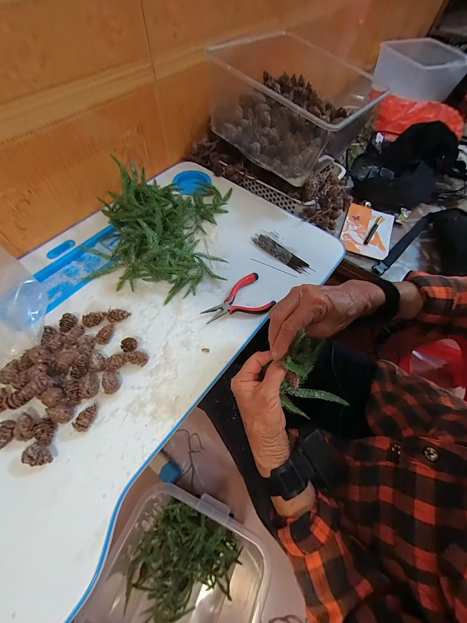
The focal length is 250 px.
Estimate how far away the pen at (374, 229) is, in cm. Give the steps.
Edge pixels: (381, 216), (364, 245)
Actual size across the view ≈ 9.5 cm
Size in the image = √((381 - 364)² + (245 - 216)²) = 34 px
Depth = focal length × actual size / size in the image = 250 × 9.5 / 34 = 69.9 cm
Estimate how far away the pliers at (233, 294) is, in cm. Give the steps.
Edge pixels: (200, 314), (258, 277)
Actual size across the view ≈ 12.2 cm
Size in the image = √((258 - 200)² + (314 - 277)²) = 69 px
Depth = focal length × actual size / size in the image = 250 × 12.2 / 69 = 44.2 cm
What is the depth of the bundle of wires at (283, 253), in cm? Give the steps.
Edge pixels: (254, 235), (305, 270)
Actual size across the view ≈ 12.8 cm
Size in the image = √((305 - 254)² + (270 - 235)²) = 62 px
Depth = focal length × actual size / size in the image = 250 × 12.8 / 62 = 51.6 cm
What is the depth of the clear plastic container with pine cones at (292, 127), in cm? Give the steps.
Edge pixels: (211, 45), (349, 146)
Actual size across the view ≈ 38.1 cm
Size in the image = √((349 - 211)² + (146 - 45)²) = 171 px
Depth = focal length × actual size / size in the image = 250 × 38.1 / 171 = 55.7 cm
